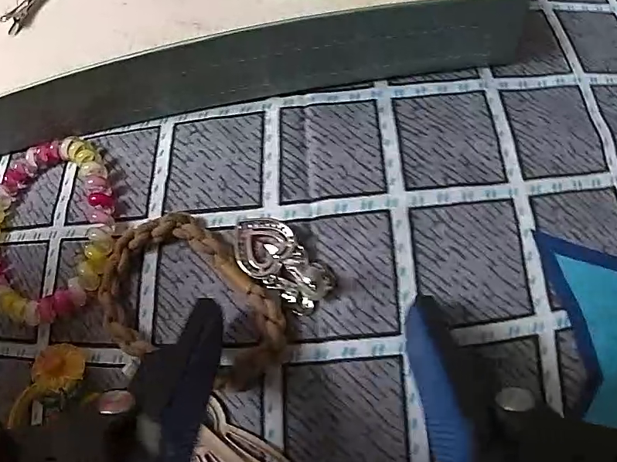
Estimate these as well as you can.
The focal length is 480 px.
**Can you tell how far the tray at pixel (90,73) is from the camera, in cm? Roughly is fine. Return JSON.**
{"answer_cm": 14}

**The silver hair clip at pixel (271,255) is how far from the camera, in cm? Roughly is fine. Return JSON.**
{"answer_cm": 14}

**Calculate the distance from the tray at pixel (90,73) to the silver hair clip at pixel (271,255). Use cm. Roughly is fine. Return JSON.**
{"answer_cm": 8}

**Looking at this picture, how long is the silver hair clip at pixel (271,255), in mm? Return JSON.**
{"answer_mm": 34}

